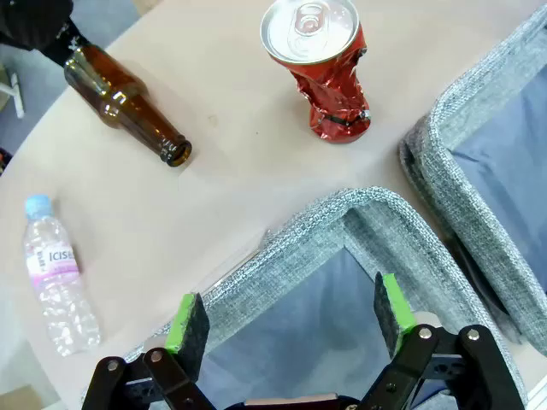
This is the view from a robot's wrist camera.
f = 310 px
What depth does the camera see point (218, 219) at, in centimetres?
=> 25.9 centimetres.
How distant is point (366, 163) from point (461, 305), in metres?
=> About 0.135 metres apart.
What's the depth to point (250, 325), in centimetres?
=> It's about 23.9 centimetres away.
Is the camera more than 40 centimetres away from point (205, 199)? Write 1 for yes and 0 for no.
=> 0
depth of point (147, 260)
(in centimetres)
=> 26.6 centimetres.
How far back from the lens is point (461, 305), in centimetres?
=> Point (461, 305) sits about 15.9 centimetres away.
